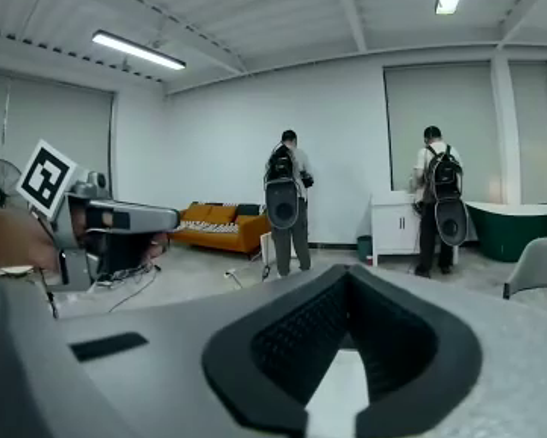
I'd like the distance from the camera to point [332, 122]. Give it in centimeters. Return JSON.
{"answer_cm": 285.3}
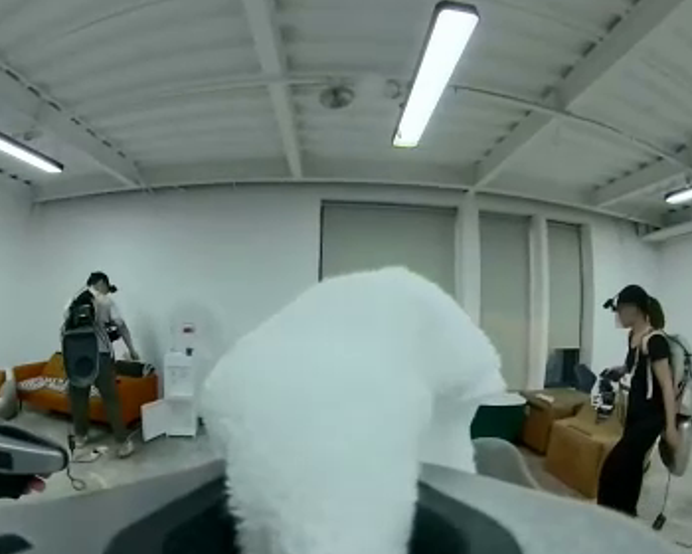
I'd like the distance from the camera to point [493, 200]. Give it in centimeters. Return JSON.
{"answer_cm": 333.0}
